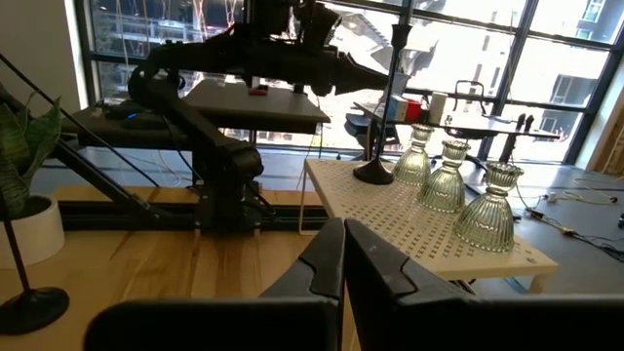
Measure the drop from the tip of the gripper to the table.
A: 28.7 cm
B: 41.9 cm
A
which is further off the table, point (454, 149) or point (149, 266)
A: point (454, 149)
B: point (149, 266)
A
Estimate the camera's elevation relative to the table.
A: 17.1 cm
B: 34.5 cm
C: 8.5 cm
B
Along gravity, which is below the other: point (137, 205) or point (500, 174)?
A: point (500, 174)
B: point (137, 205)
B
